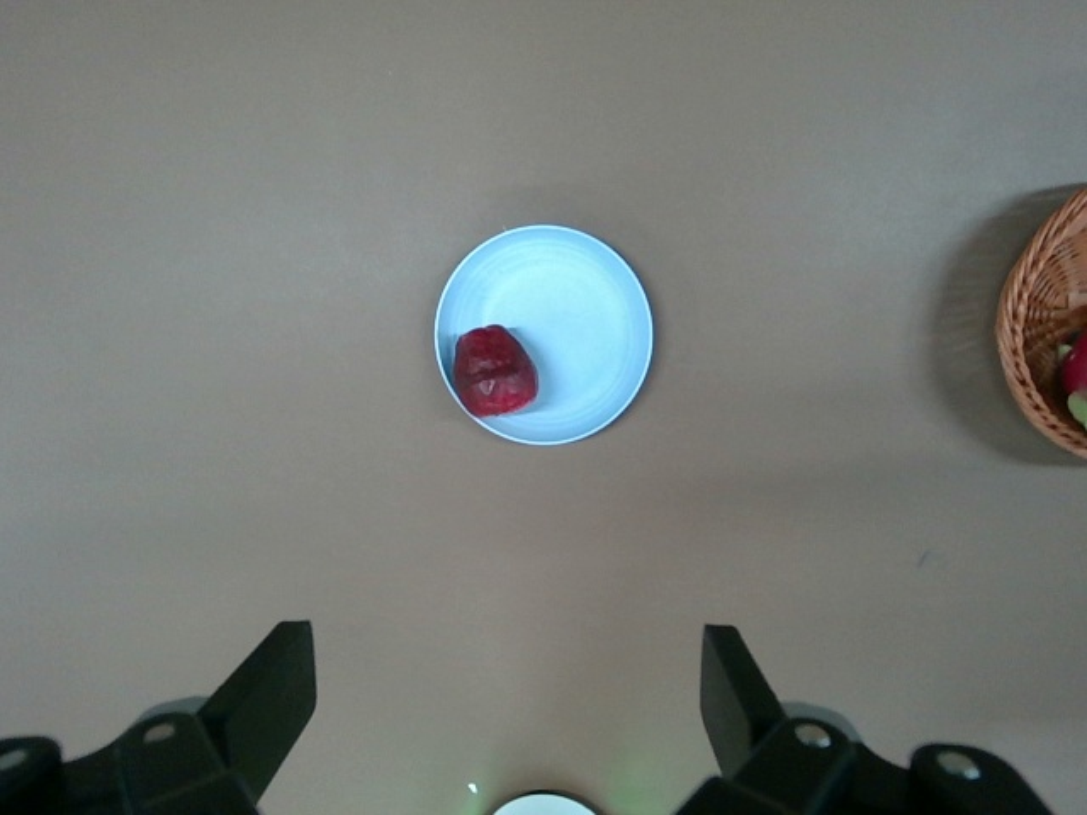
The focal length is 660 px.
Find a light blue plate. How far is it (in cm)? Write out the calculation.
Pixel: (552, 284)
Opposite edges: (543, 226), (543, 444)
Span in pixels = 444 - 226 = 218 px
Actual span ≈ 19.9 cm
Distance from the camera = focal length · actual span / span in pixels = 660 · 19.9 / 218 = 60.2 cm
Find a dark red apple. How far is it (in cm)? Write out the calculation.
Pixel: (496, 382)
Opposite edges: (484, 328), (502, 413)
Span in pixels = √((502 - 484)² + (413 - 328)²) = 87 px
Actual span ≈ 7.6 cm
Distance from the camera = focal length · actual span / span in pixels = 660 · 7.6 / 87 = 57.7 cm
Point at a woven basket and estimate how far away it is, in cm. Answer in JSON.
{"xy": [1043, 297], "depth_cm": 56.9}
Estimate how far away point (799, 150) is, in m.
0.580
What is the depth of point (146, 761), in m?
0.097
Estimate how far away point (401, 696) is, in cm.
68.8
